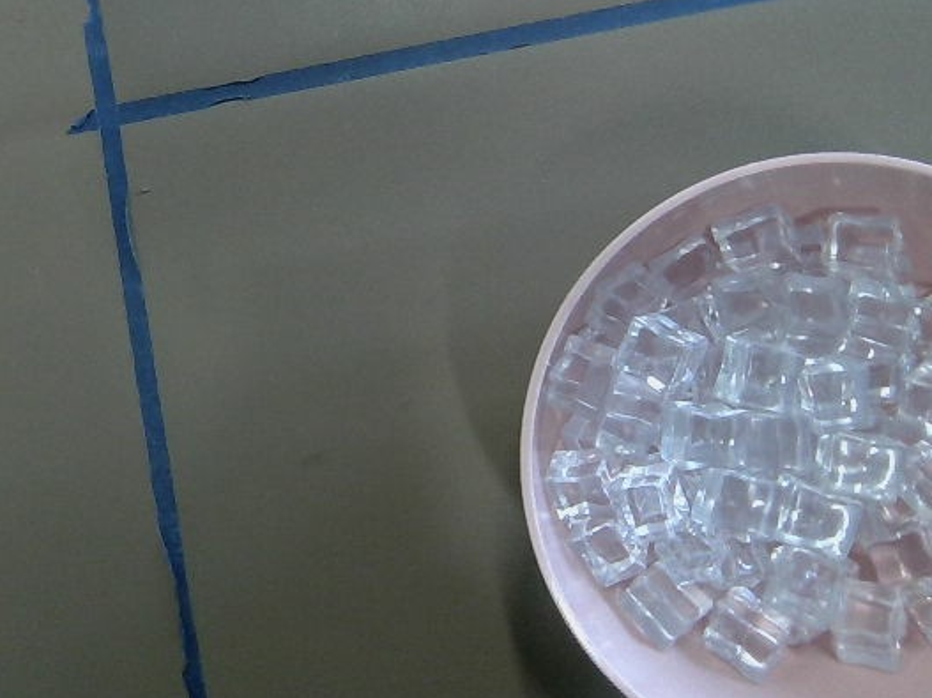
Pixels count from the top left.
the ice located at (748, 635) aperture needed	3.1 centimetres
camera-to-ice located at (748, 635) distance	30.7 centimetres
